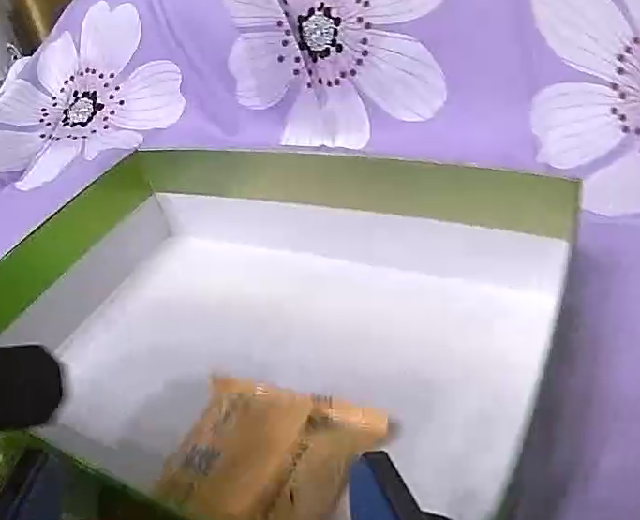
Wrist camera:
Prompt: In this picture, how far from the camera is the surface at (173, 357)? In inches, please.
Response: around 11.6 in

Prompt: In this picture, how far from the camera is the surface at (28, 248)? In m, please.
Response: around 0.290 m

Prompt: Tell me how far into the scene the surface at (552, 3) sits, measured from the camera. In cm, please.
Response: around 39.5 cm

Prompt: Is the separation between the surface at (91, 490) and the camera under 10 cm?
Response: no

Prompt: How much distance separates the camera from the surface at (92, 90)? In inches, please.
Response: around 23.3 in

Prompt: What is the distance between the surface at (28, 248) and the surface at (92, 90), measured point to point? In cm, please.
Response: around 36.7 cm

